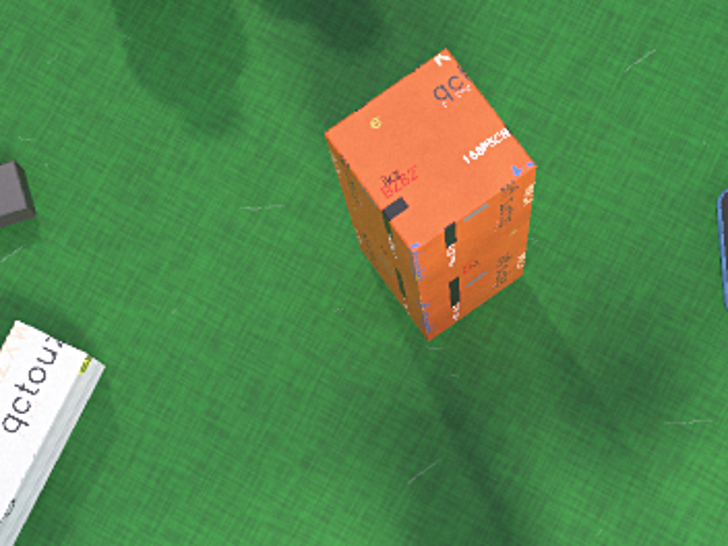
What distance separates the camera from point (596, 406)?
84.4 centimetres

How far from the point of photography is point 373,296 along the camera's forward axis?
0.867 meters

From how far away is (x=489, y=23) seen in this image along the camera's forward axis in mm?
899

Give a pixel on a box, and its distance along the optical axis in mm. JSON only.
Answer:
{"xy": [435, 193], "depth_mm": 659}

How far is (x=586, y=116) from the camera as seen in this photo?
0.882 metres

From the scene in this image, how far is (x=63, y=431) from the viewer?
0.847 m

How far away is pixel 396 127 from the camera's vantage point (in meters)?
0.667

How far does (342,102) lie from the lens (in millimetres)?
895
